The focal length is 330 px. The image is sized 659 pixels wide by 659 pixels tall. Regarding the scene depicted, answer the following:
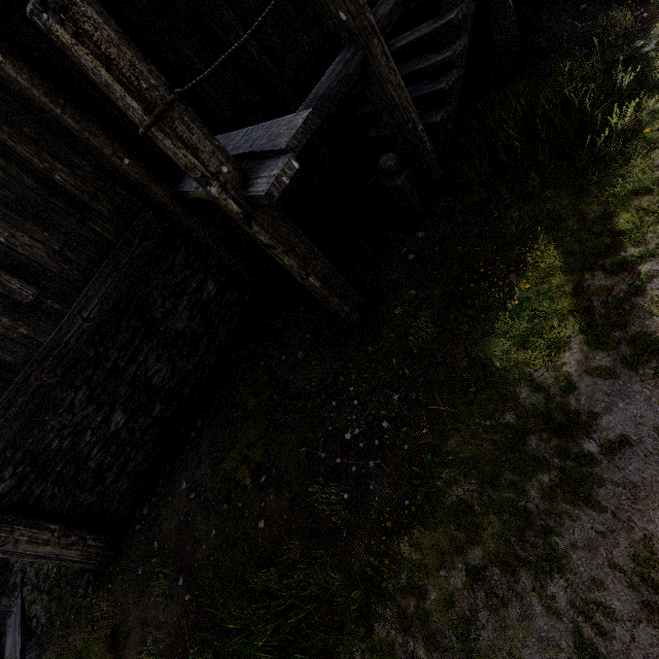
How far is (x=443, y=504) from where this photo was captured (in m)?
2.91

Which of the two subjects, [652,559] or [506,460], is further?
[506,460]

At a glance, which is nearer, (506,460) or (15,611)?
(506,460)

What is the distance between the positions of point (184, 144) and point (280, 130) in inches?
36.6

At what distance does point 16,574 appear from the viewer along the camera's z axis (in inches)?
252

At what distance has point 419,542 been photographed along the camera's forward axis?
269 cm

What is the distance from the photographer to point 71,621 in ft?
17.1

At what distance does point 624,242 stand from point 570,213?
2.24 feet

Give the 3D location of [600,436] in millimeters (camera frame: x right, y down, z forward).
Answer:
(2002, 786, 2432)

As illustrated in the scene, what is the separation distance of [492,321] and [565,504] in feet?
5.83

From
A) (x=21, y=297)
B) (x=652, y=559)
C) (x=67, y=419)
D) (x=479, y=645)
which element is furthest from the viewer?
(x=67, y=419)

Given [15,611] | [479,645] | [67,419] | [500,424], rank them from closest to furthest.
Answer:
1. [479,645]
2. [500,424]
3. [67,419]
4. [15,611]

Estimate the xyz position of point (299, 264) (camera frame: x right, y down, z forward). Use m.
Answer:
(-0.35, -0.76, 3.81)

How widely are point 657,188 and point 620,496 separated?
2730 millimetres

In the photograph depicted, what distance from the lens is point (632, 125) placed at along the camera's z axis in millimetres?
3588

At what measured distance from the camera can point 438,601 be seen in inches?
99.6

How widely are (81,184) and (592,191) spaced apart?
19.7ft

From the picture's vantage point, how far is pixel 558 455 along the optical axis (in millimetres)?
2527

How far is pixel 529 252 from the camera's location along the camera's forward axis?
11.8 ft

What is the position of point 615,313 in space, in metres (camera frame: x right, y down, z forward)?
(2.38, -0.13, 2.74)

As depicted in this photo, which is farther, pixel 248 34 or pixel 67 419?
pixel 67 419

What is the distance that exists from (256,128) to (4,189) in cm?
304

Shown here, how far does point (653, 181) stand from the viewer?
3.07m
